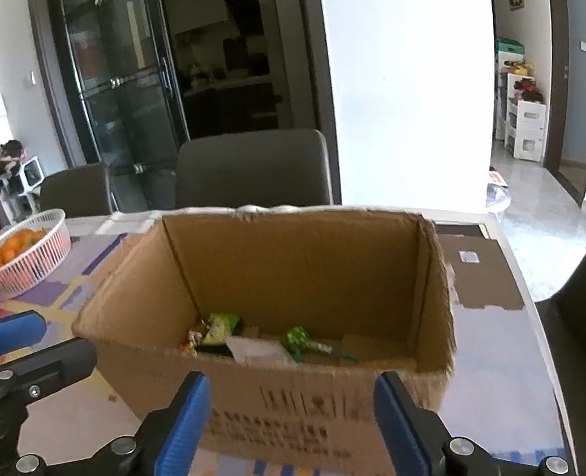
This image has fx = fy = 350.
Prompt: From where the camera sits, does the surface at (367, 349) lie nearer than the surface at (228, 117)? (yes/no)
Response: yes

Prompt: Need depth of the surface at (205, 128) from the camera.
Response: about 3.47 metres

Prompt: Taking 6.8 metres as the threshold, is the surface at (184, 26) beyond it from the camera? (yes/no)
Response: no

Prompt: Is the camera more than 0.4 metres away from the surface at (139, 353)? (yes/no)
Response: no

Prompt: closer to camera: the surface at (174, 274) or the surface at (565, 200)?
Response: the surface at (174, 274)

